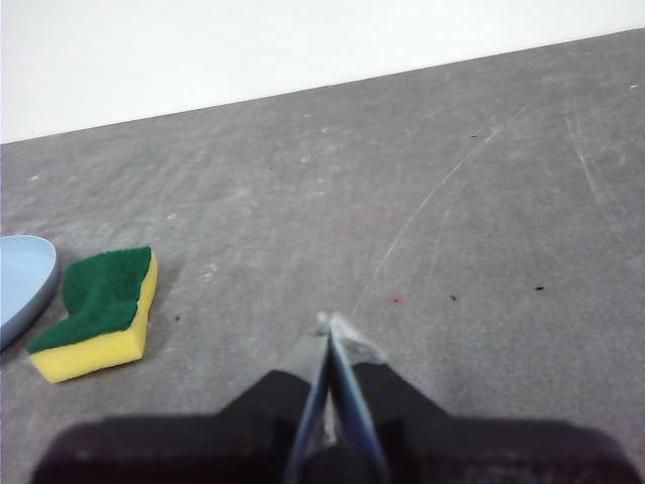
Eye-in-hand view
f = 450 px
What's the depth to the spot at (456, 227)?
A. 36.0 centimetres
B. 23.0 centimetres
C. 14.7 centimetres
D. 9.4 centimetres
A

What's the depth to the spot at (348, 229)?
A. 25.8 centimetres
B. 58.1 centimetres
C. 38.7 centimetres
C

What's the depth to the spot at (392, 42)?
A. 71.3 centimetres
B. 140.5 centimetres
A

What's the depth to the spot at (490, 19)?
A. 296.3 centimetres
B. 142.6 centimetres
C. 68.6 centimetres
C

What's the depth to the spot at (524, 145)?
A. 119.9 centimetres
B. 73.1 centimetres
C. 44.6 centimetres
C

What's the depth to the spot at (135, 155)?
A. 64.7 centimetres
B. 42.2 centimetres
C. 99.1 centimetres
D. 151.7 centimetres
A

